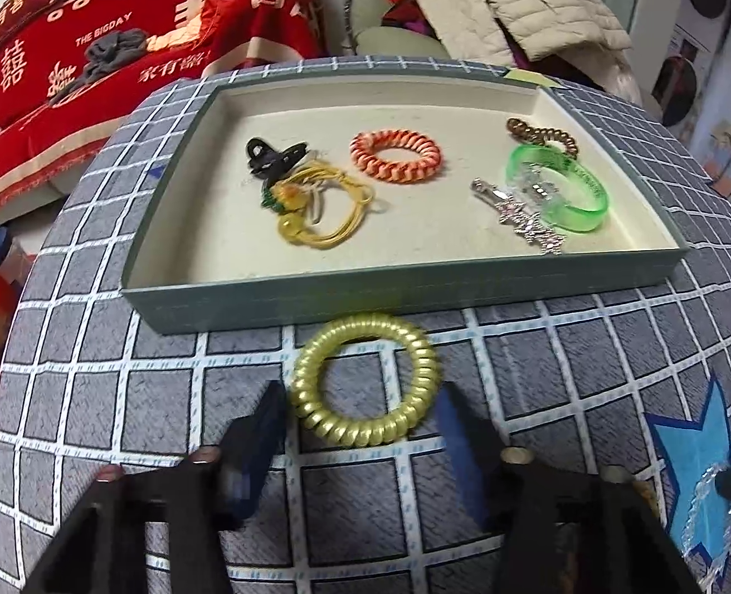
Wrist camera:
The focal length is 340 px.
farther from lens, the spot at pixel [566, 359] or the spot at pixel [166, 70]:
The spot at pixel [166, 70].
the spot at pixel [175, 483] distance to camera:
64 millimetres.
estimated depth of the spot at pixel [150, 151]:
228 millimetres.
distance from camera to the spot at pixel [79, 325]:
137 millimetres.
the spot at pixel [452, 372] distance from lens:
132 millimetres.
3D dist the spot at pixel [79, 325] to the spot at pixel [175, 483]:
134 millimetres.
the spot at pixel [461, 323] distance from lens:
145 millimetres.
